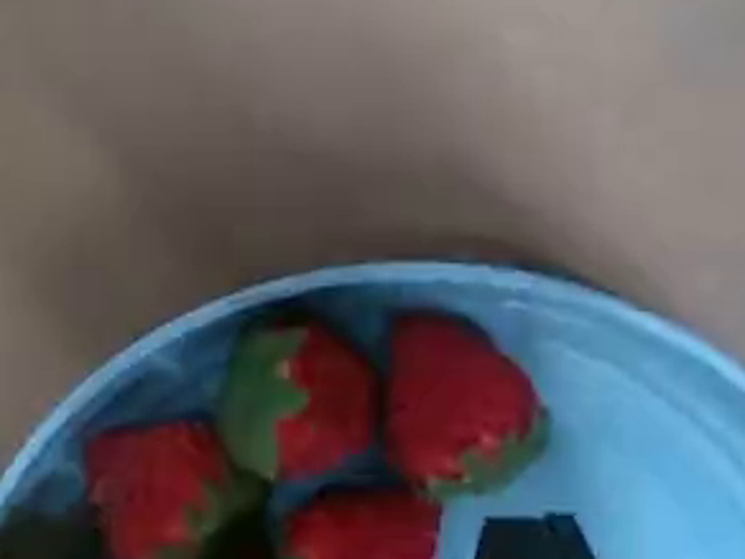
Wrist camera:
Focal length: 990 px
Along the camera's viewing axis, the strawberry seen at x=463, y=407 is 18 cm out.
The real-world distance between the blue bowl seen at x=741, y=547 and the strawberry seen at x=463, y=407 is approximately 7 cm.
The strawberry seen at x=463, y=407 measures 3 cm across.
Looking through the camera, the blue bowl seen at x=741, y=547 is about 21 cm away.
